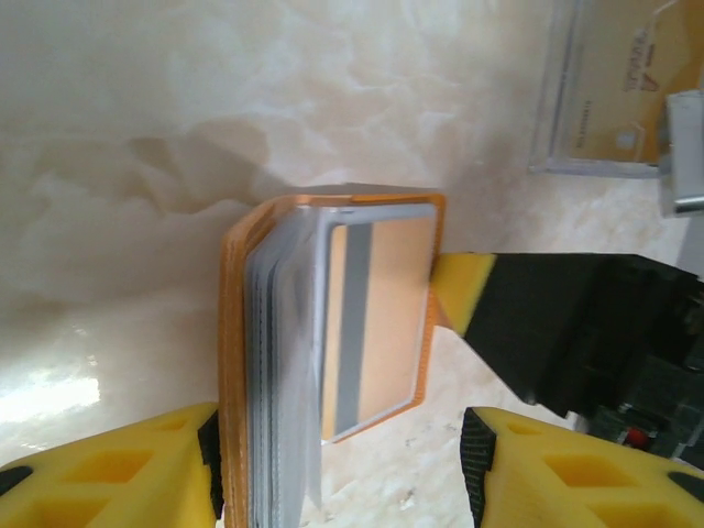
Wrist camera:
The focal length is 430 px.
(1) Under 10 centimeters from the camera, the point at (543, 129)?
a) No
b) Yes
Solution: a
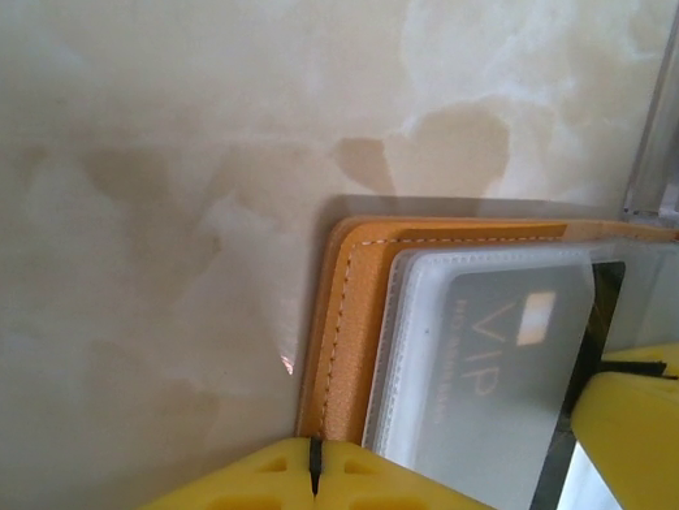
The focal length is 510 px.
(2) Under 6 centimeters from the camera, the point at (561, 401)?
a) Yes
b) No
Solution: b
